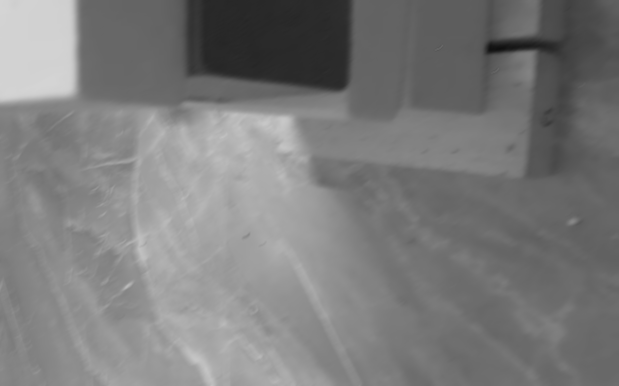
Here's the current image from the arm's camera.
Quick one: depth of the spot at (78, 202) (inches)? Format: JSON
{"result_in": 12.2}
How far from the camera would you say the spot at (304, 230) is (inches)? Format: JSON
{"result_in": 7.0}
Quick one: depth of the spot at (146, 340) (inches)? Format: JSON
{"result_in": 10.2}
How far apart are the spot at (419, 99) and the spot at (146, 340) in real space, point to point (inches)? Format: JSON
{"result_in": 8.3}
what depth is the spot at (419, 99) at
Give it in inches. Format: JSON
{"result_in": 3.9}
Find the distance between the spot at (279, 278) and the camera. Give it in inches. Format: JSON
{"result_in": 7.4}
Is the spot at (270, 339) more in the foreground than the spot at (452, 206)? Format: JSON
{"result": false}
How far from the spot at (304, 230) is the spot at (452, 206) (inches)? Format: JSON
{"result_in": 2.1}
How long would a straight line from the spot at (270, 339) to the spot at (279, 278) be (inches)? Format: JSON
{"result_in": 0.9}
